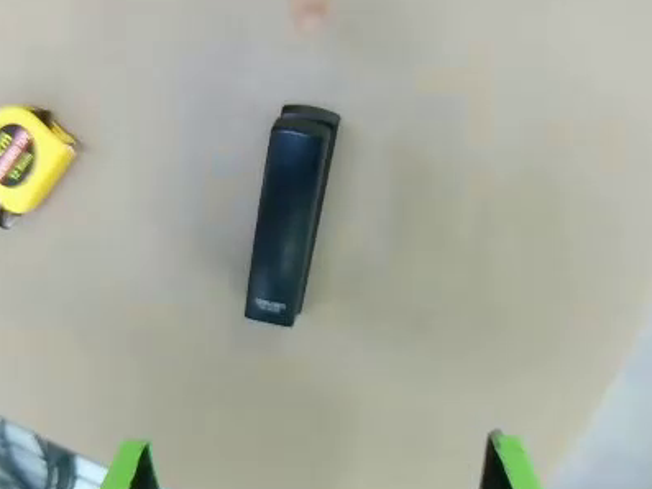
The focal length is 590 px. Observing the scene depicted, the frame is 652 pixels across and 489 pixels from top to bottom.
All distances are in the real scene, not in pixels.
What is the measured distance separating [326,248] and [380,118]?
80 mm

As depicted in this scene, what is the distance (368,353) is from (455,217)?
0.098m

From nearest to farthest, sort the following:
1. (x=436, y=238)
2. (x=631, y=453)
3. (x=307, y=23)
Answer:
(x=307, y=23) → (x=436, y=238) → (x=631, y=453)

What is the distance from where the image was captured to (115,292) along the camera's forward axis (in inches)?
14.13

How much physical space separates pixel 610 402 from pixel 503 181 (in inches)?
49.27

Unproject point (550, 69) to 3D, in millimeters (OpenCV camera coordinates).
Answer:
(127, -99, 311)

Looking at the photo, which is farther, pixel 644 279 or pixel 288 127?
pixel 644 279

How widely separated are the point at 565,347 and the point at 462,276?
3.30 inches

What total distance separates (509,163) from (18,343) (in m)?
0.341

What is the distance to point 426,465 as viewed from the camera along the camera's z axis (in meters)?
0.375

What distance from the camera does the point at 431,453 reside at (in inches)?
14.67

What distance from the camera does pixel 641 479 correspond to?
1386mm

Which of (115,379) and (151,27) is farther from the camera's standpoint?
(115,379)

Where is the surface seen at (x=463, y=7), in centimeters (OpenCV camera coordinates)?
(7.6, -13.1, 30.6)

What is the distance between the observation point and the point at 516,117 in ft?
1.047

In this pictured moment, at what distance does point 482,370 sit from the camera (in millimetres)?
356

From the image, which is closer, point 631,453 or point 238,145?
point 238,145

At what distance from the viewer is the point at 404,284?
13.63 inches

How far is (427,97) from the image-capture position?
320 millimetres

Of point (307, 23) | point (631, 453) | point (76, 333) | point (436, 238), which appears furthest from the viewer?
point (631, 453)

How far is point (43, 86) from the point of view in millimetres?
329

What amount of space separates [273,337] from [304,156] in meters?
0.128

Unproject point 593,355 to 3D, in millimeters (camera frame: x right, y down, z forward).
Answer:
(171, 69, 350)
